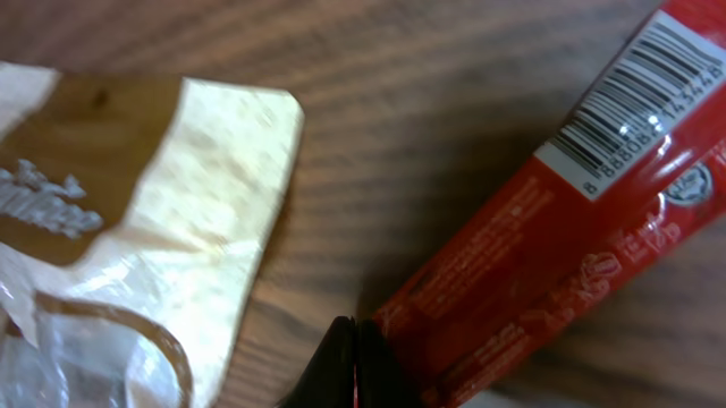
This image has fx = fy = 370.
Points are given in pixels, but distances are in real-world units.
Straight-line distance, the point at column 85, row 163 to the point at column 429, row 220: 11 centimetres.
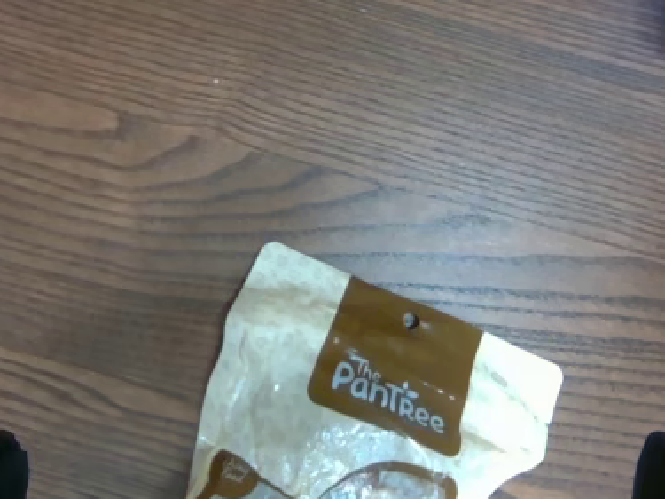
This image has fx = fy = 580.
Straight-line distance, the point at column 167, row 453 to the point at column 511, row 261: 19 centimetres.
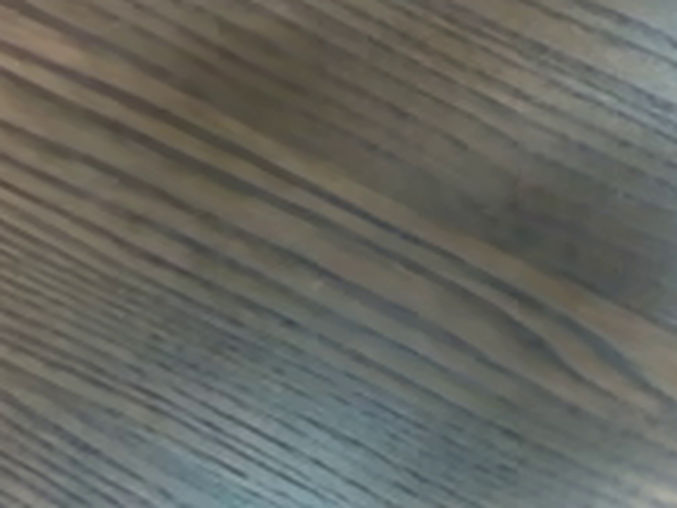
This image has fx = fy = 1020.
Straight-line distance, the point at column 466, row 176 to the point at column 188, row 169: 6 centimetres.
